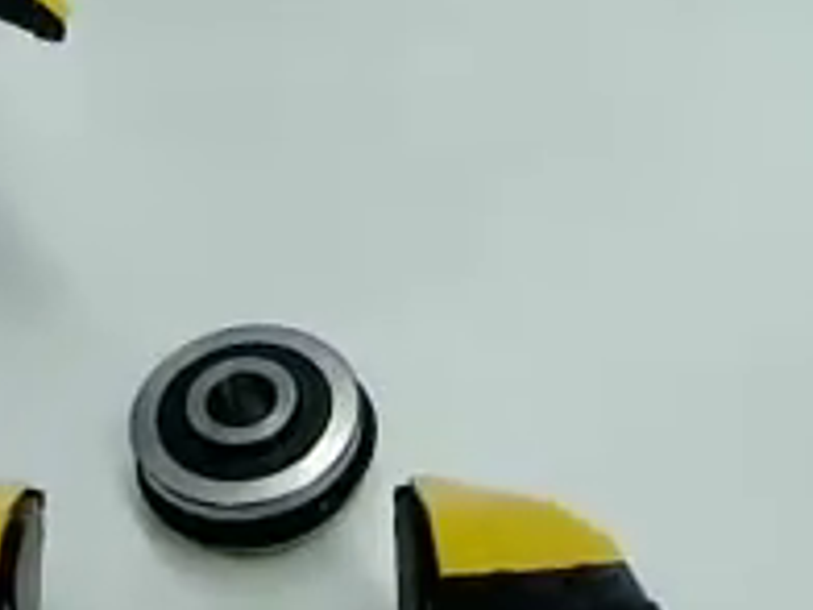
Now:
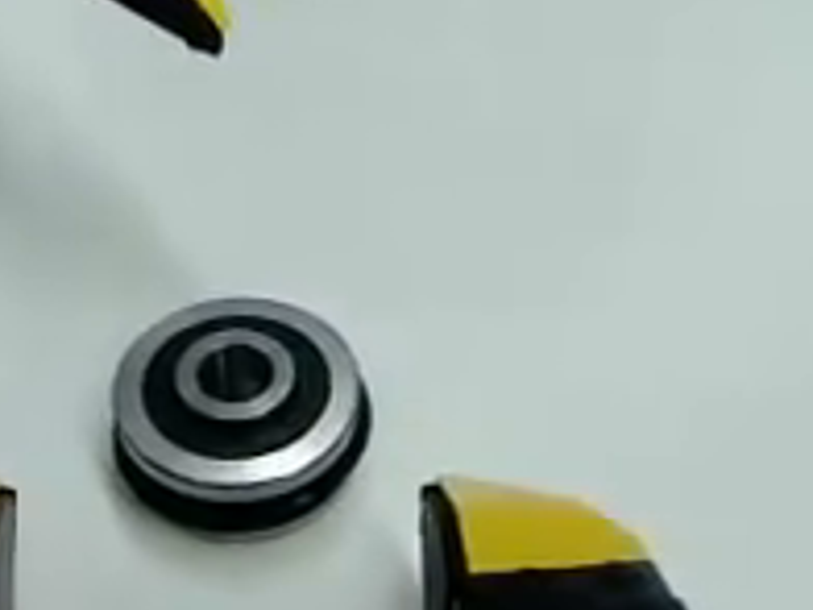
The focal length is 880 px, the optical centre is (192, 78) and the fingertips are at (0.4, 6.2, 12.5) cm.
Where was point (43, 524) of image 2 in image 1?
[74, 552]
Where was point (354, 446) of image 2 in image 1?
[360, 459]
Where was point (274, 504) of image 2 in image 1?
[287, 519]
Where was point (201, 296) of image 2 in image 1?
[205, 329]
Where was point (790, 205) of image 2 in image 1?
[769, 171]
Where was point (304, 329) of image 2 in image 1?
[303, 350]
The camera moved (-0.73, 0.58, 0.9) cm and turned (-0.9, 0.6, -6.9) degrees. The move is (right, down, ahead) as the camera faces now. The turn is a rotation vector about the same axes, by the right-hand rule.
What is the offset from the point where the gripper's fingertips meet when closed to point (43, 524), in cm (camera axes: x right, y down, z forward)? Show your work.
Same point in image 1: (74, 552)
Lens distortion: too large to triangulate
Depth by eye ≈ 13.5 cm
Right of the camera ≈ -2.5 cm
Down from the camera ≈ 7.6 cm
Offset = (right, down, depth) - fingertips = (-2.5, 7.6, 13.5) - (0.4, 6.2, 12.5) = (-2.9, 1.4, 1.0) cm
Would the fingertips close on that exact spot? maybe
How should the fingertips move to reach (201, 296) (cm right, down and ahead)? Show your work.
Same point in image 1: (205, 329)
Lens distortion: small
With the camera's turn undone = (205, 329) rotated by (0.9, -0.6, 6.9) degrees = (166, 313)
Disparity in x = 166 - 201 = -35 px
Pixels from centre = 166 - 192 = -26 px
Depth = (focal length * move right - pixels from centre * move ahead) / disparity = (880 * (-0.73) - (-26) * 0.9) / (-35) = (-642.4 - (-23.4)) / (-35) = -619 / (-35) = 17.7 cm
Right of the camera = (x - centre x) * depth / focal length = (201 - 192) * 17.7 / 880 = 0.2 cm
Down from the camera = (y - centre y) * depth / focal length = (296 - 78) * 17.7 / 880 = 4.4 cm
Offset = (right, down, depth) - fingertips = (0.2, 4.4, 17.7) - (0.4, 6.2, 12.5) = (-0.2, -1.8, 5.2) cm
Would the fingertips close on that exact spot? no
